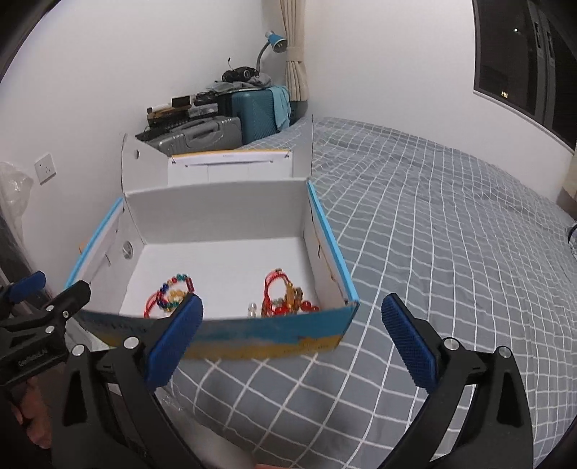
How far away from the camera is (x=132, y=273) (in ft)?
1.061

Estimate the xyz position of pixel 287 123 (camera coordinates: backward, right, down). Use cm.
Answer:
(-115.6, -4.1, -64.0)

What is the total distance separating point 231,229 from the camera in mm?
390

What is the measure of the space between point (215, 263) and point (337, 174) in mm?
498

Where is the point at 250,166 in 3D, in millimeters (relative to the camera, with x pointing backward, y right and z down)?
(-555, -117, -181)

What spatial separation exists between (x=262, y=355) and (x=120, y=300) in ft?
0.836

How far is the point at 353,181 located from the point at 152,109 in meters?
0.833

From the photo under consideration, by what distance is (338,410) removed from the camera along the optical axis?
18.6 centimetres

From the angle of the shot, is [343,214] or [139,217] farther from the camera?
[343,214]

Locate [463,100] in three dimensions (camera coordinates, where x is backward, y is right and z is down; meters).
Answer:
(-0.728, 0.865, -0.689)

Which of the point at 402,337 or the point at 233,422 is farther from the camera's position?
the point at 233,422

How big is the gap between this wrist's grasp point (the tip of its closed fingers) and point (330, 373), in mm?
163

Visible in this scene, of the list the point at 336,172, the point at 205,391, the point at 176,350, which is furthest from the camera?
the point at 336,172

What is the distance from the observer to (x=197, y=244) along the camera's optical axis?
1.285 ft

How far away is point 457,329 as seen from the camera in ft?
0.841

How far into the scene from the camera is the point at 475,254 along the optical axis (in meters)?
0.396

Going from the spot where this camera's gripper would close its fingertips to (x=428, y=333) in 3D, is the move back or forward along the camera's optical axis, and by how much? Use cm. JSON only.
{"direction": "back", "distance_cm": 5.9}

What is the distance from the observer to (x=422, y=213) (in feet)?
1.736

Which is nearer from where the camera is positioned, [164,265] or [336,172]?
[164,265]

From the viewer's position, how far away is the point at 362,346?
0.821 feet

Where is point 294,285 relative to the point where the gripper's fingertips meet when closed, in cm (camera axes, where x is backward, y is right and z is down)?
(-20.4, -0.2, 4.0)

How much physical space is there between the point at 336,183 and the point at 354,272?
0.359 m

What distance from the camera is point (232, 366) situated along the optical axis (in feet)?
0.755

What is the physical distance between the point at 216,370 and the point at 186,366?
0.041 meters

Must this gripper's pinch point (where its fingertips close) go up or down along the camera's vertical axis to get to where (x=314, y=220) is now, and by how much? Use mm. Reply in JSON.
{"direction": "up", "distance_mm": 57}

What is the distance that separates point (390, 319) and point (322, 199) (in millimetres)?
469

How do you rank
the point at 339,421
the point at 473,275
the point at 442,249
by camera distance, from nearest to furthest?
the point at 339,421 < the point at 473,275 < the point at 442,249
